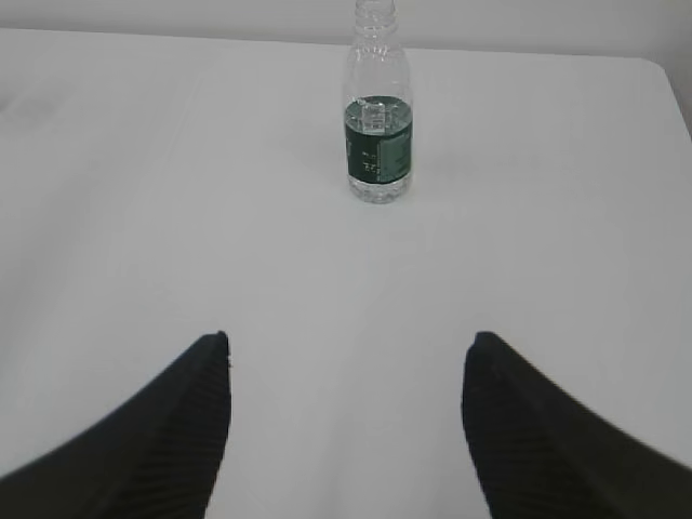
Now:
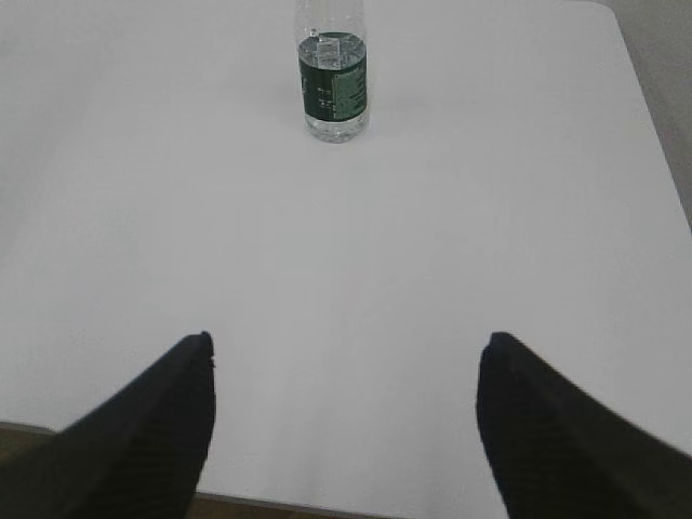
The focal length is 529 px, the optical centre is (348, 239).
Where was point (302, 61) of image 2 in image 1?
[347, 125]
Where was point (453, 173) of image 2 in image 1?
[500, 240]
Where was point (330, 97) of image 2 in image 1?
[374, 161]
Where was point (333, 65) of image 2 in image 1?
[378, 130]
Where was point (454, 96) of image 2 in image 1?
[500, 157]
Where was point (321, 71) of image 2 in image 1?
[367, 137]
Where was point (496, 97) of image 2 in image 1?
[544, 159]
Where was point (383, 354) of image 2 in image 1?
[428, 439]
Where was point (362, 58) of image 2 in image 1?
[408, 124]
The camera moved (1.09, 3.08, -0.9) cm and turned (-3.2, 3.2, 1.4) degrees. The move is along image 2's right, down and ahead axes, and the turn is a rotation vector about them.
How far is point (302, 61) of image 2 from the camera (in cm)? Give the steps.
Match in image 1: (347, 125)
Lens distortion: small
Without the rotation = (347, 125) rotated by (3.2, -3.2, -1.4) degrees = (314, 94)
Parallax in y = 94 − 61 = 33 px
Pixels from centre = 94 − 239 = -145 px
Depth = (focal length × move down − pixels from centre × move ahead) / parallax = (529 × 3.08 − (-145) × (-0.9)) / 33 = (1629.32 − 130.5) / 33 = 1498.82 / 33 = 45.4 cm
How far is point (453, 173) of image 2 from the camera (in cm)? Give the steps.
Match in image 1: (500, 240)
Lens distortion: small
Without the rotation = (500, 240) rotated by (3.2, -3.2, -1.4) degrees = (468, 207)
Parallax in y = 207 − 173 = 34 px
Pixels from centre = 207 − 239 = -32 px
Depth = (focal length × move down − pixels from centre × move ahead) / parallax = (529 × 3.08 − (-32) × (-0.9)) / 34 = (1629.32 − 28.8) / 34 = 1600.52 / 34 = 47.1 cm
